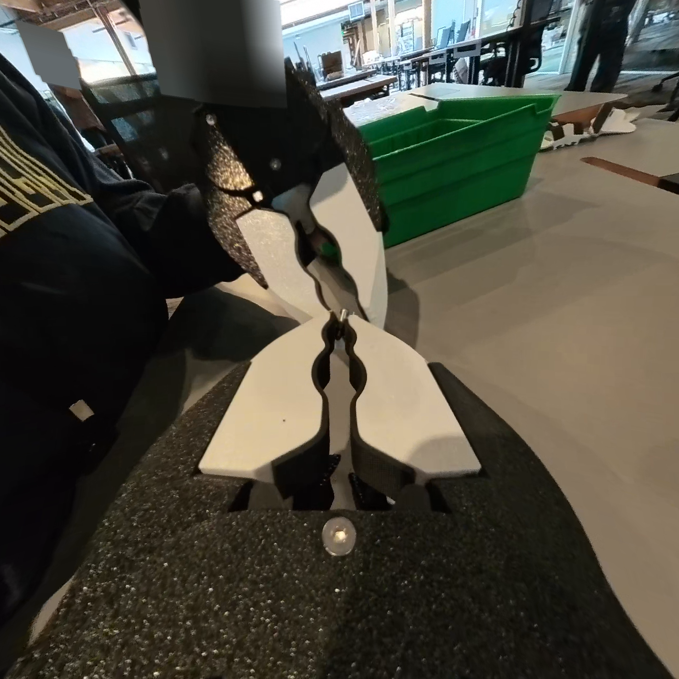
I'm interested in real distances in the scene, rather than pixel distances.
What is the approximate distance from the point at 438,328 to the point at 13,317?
283mm

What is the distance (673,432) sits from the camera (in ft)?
0.487

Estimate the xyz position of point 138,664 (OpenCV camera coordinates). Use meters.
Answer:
(-0.026, 0.041, 0.036)

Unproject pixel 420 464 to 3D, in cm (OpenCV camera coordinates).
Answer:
(1.8, 2.8, 6.4)

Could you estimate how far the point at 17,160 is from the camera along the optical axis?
196 millimetres

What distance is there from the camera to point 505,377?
192 millimetres

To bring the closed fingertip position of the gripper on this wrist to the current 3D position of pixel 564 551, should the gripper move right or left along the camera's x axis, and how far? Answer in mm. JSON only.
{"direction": "right", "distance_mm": 39}

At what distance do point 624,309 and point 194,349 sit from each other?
369 millimetres

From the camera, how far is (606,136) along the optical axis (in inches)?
18.45

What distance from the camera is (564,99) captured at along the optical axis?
58.4 centimetres

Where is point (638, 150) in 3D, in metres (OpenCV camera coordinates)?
(0.427, -0.270, 0.406)

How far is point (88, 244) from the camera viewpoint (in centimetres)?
22.6

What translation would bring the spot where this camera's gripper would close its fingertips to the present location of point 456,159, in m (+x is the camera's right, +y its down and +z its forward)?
(0.125, -0.183, 0.162)

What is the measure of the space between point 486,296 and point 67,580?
1.135 ft

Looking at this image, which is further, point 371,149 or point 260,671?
point 371,149

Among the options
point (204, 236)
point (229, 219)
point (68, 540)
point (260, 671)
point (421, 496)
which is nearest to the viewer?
point (260, 671)

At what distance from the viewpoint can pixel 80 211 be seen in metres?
0.230

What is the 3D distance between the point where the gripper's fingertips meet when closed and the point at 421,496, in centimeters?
9.7

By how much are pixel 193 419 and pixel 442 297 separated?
242 mm

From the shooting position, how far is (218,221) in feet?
0.511

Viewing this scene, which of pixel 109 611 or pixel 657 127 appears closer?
pixel 109 611

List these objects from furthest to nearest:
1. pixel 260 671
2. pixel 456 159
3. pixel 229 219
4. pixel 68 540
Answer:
1. pixel 456 159
2. pixel 68 540
3. pixel 229 219
4. pixel 260 671

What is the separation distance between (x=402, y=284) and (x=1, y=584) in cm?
33.5

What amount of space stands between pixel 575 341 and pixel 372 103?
145.5cm

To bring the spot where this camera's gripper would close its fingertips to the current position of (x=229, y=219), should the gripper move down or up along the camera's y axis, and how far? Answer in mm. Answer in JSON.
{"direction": "up", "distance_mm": 55}

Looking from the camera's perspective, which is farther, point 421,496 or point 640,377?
point 640,377

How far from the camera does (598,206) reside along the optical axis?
1.052 ft
